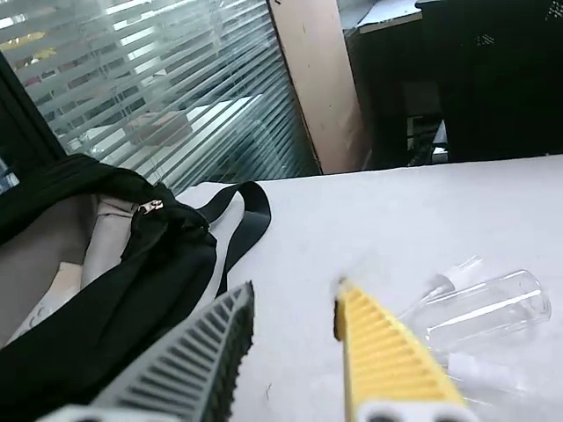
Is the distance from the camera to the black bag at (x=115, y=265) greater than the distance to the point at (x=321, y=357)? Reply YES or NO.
YES

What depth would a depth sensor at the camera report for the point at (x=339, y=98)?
1288 millimeters

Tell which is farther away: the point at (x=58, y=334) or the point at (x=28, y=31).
The point at (x=28, y=31)

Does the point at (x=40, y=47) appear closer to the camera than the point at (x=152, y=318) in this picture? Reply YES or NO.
NO

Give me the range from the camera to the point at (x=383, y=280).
391 millimeters

